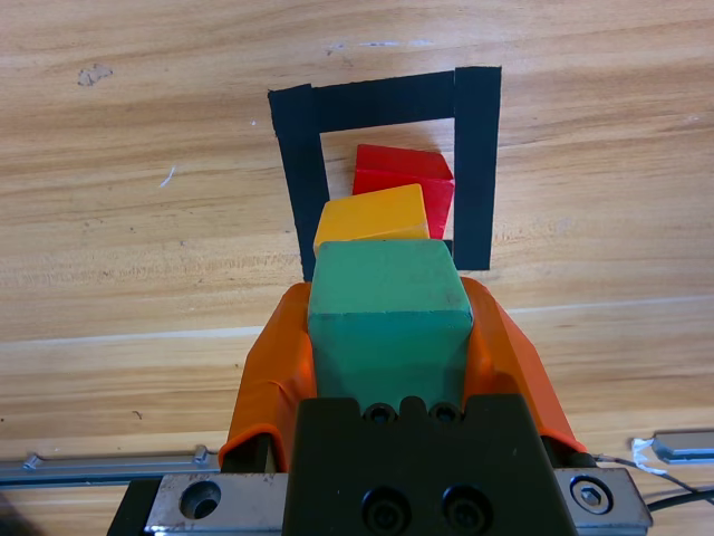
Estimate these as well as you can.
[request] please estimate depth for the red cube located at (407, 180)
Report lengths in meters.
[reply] It's about 0.173 meters away.
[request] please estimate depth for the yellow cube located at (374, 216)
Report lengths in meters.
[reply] It's about 0.155 meters away.
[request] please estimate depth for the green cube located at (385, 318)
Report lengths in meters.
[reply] It's about 0.107 meters away.
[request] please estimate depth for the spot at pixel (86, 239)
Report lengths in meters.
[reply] It's about 0.238 meters away.
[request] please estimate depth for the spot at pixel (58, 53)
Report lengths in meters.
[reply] It's about 0.190 meters away.
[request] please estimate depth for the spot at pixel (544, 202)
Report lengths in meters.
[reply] It's about 0.218 meters away.
